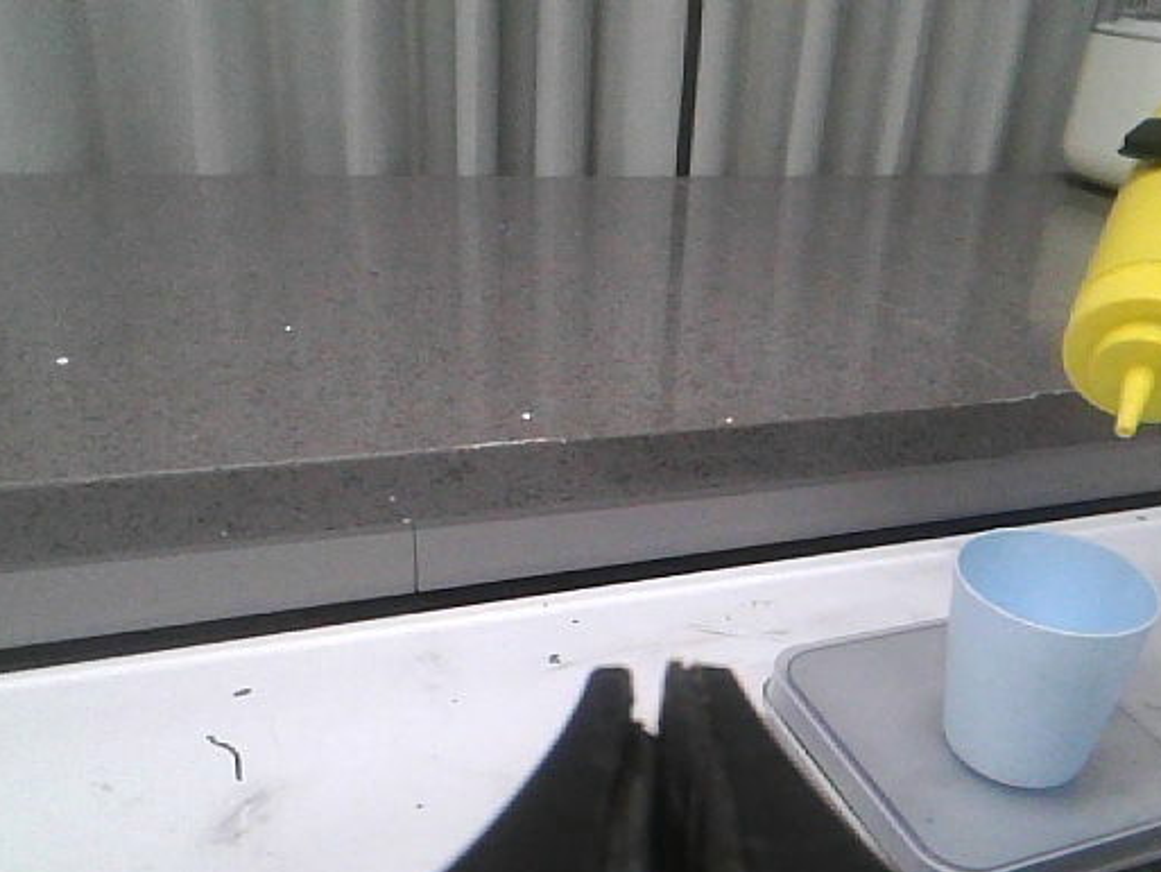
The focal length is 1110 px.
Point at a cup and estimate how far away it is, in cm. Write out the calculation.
Position in the image: (1030, 696)
Endpoints: (973, 768), (1079, 540)
Span in the image = √((1079 - 973)² + (768 - 540)²) = 251 px
Physical span ≈ 10.1 cm
Depth = focal length · physical span / span in the image = 1110 · 10.1 / 251 = 44.7 cm
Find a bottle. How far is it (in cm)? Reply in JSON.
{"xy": [1159, 318], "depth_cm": 39.5}
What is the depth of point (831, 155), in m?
1.288
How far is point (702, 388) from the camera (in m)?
0.644
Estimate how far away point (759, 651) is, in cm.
57.9
